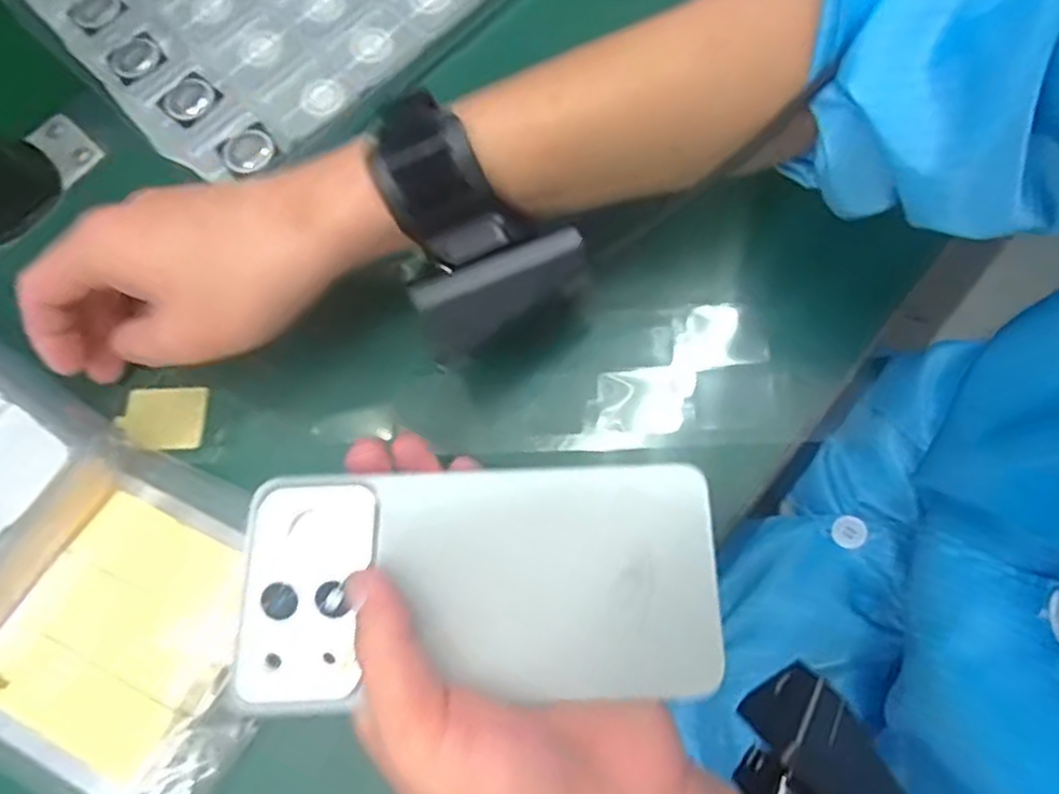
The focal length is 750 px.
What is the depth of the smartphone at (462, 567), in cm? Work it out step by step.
Edges: (242, 603), (718, 582)
Physical span parallel to the image plane ~ 15.8 cm
Span in pixels = sqrt((718 - 242)**2 + (603 - 582)**2) = 476 px
Depth = focal length * physical span / span in pixels = 750 * 15.8 / 476 = 24.9 cm
